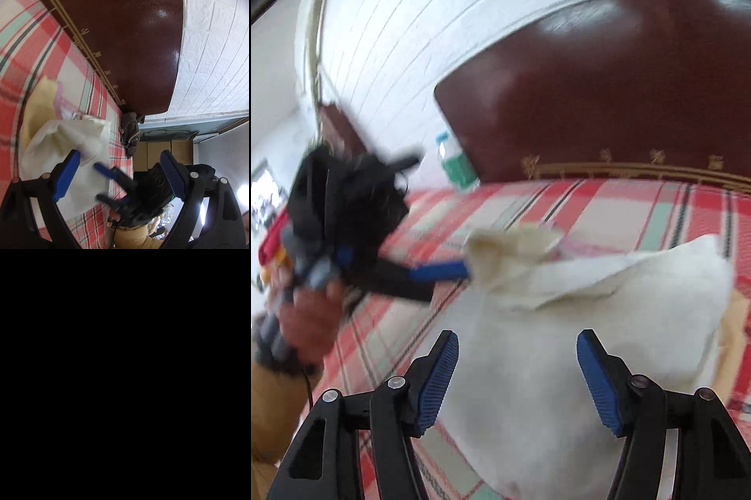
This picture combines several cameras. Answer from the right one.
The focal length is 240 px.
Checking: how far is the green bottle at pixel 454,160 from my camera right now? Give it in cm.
51.2 cm
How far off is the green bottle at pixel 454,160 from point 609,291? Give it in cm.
45.9 cm
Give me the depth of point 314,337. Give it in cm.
13.5 cm
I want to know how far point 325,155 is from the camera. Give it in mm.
106 mm
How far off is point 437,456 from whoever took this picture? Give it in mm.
129 mm
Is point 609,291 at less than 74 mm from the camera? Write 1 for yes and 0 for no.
0
